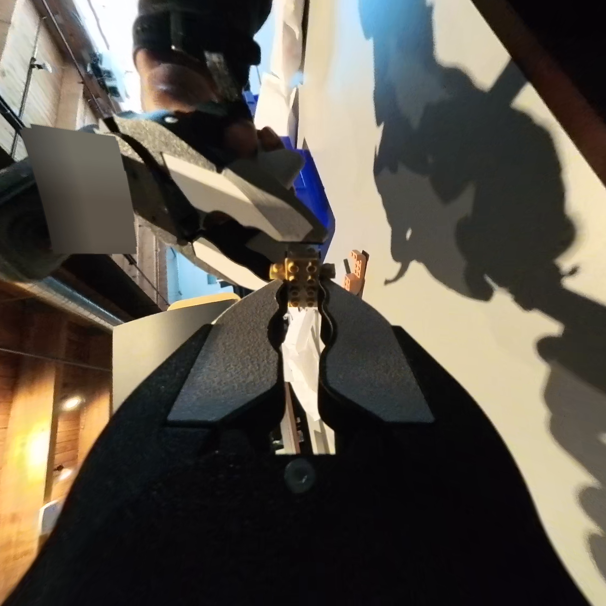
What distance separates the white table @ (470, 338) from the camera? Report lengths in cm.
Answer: 18.0 centimetres from the camera.
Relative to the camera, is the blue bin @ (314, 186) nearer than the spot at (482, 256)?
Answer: No.
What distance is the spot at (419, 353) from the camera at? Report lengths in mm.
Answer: The depth is 82 millimetres.
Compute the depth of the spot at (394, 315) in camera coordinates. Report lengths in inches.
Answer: Roughly 10.5 inches from the viewpoint.
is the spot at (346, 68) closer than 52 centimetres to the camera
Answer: Yes.
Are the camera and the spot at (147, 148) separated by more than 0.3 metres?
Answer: No.
